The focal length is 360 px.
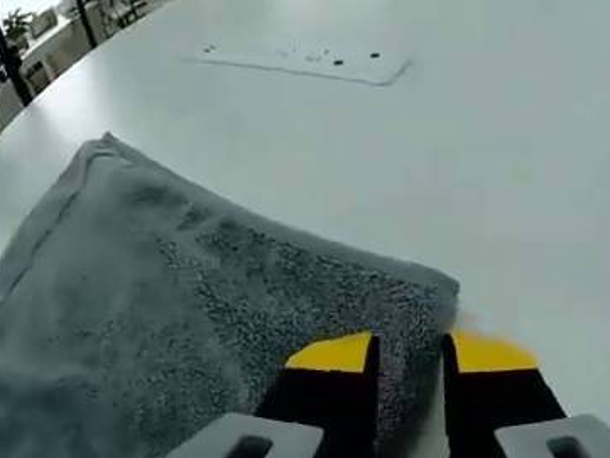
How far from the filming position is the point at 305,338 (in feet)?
0.460

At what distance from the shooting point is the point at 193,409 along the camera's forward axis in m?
0.144

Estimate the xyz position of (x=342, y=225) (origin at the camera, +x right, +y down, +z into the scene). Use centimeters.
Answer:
(2.0, -0.2, 18.9)

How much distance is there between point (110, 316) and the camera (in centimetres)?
18.9

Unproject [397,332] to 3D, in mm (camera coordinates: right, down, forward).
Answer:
(32, 39, 125)

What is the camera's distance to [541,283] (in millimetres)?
137

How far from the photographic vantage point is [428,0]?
363 millimetres

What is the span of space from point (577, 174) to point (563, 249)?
0.058m

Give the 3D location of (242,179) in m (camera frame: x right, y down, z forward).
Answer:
(-0.042, -0.031, 0.231)

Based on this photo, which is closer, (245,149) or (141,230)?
(141,230)

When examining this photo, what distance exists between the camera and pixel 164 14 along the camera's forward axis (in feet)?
2.115

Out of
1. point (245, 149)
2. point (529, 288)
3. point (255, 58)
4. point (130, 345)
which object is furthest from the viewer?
point (255, 58)

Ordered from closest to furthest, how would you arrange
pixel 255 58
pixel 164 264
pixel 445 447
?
pixel 445 447
pixel 164 264
pixel 255 58

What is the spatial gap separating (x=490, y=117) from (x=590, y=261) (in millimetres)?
124

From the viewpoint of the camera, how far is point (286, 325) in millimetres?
150

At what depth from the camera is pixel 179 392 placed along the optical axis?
15.1cm

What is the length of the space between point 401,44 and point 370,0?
0.514 feet

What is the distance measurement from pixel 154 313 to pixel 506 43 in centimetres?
36.2

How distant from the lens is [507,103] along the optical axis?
0.700 ft

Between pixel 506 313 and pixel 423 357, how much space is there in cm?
4.8

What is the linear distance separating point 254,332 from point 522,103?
230 millimetres

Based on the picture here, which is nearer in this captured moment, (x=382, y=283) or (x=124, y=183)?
(x=382, y=283)
